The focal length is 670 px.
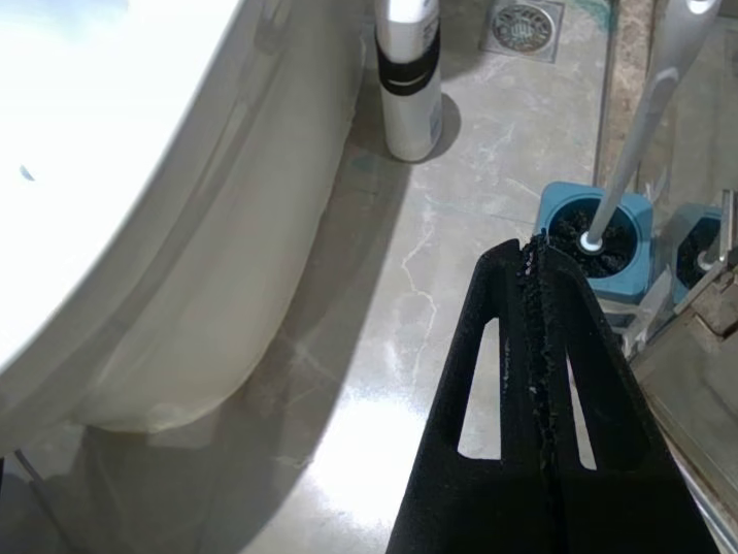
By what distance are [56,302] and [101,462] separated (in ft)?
1.375

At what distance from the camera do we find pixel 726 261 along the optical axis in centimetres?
37.6

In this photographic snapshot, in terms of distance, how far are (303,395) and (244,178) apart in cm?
23.6

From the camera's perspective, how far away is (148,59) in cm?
38.0

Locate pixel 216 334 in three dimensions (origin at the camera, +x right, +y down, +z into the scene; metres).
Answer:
(-0.137, 0.055, 0.649)

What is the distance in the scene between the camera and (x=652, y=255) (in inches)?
22.28

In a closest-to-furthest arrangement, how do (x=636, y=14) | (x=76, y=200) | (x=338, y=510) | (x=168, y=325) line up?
(x=76, y=200) → (x=168, y=325) → (x=338, y=510) → (x=636, y=14)

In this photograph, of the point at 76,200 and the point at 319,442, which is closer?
the point at 76,200

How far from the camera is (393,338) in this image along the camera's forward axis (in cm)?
71.7

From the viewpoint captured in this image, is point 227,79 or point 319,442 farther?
point 319,442

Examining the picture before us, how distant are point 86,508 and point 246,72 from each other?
47.6 centimetres

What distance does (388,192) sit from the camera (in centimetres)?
79.9

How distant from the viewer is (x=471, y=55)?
88.7cm

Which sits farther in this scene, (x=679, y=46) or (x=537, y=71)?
(x=537, y=71)

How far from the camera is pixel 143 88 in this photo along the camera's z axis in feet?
1.231

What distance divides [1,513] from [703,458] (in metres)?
0.668

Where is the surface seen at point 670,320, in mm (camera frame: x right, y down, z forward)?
(225, 32, 476)

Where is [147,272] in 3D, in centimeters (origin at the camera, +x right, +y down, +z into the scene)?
(-12.4, -0.2, 40.8)

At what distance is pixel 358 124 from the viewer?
846 mm

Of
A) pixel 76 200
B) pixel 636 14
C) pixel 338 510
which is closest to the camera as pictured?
pixel 76 200

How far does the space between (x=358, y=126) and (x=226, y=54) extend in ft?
1.481

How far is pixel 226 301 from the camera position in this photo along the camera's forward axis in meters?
0.648

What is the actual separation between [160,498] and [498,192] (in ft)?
1.592
